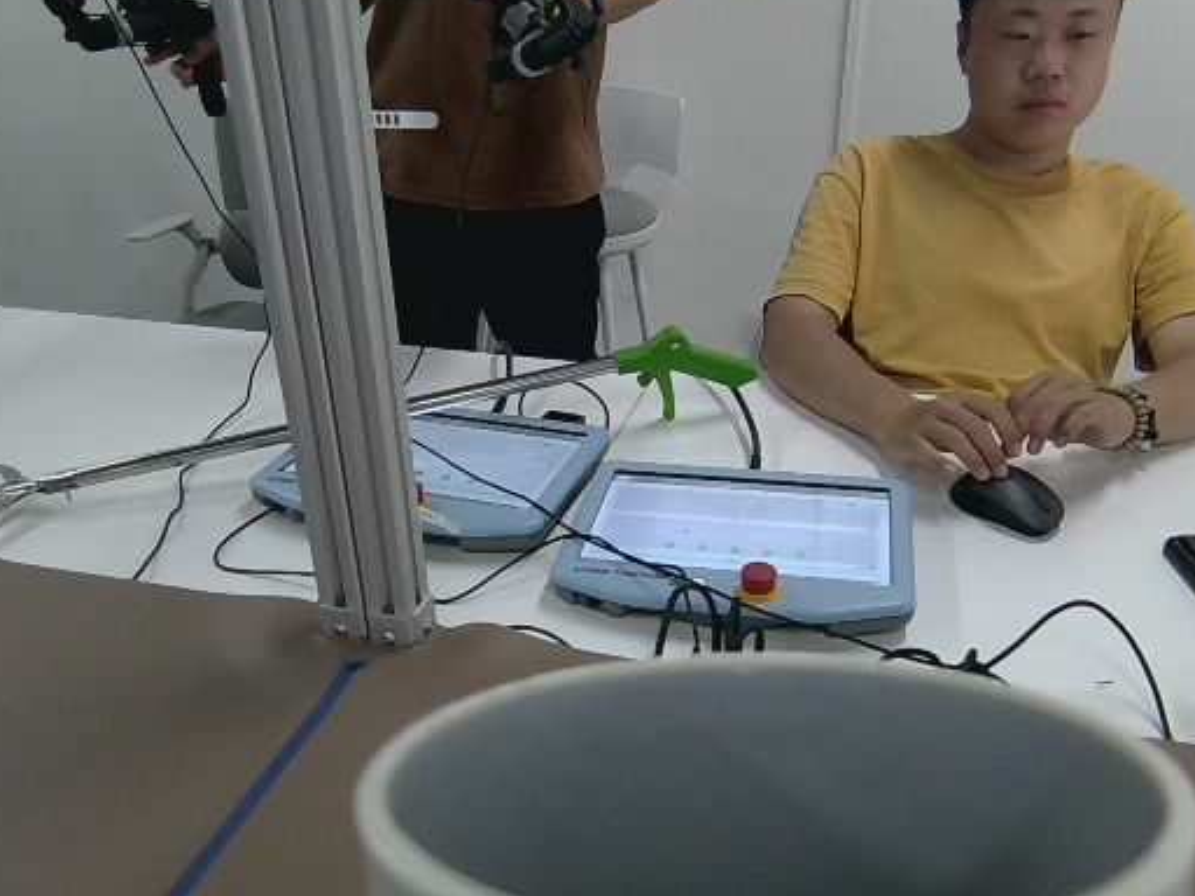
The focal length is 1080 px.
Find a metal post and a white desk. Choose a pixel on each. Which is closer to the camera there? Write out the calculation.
Metal post: pixel (344, 318), depth: about 57.4 cm
White desk: pixel (50, 362), depth: about 135.5 cm
Compare the depths: 57.4 < 135.5
Answer: metal post
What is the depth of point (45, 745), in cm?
60.7
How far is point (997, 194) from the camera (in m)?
1.317
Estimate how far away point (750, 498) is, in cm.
100.1
